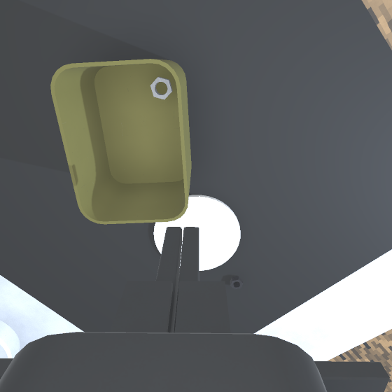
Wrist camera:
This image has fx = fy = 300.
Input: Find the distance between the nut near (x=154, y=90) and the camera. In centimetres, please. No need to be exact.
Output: approx. 25 cm
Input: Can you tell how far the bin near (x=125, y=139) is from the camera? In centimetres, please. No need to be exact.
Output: approx. 27 cm
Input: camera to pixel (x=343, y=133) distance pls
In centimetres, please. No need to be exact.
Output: approx. 27 cm
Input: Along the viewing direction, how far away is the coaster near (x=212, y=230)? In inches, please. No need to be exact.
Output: approx. 12 in
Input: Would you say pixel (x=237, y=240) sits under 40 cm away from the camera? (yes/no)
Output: yes
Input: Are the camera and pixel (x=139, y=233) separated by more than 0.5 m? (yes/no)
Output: no
